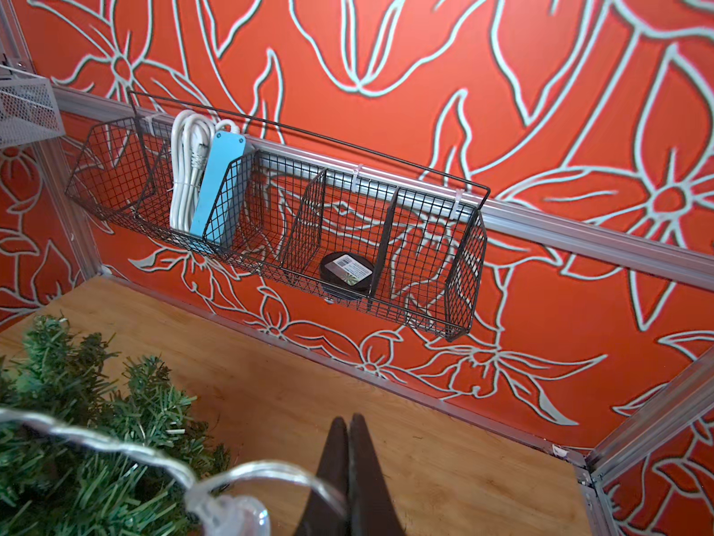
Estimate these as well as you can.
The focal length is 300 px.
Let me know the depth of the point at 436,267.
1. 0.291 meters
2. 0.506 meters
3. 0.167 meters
2
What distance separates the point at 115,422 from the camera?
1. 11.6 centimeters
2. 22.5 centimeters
2
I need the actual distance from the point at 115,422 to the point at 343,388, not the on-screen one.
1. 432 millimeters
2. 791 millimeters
1
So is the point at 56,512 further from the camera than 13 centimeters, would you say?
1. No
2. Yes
2
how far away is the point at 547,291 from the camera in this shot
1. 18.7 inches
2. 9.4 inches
1
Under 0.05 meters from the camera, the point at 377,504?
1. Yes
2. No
2
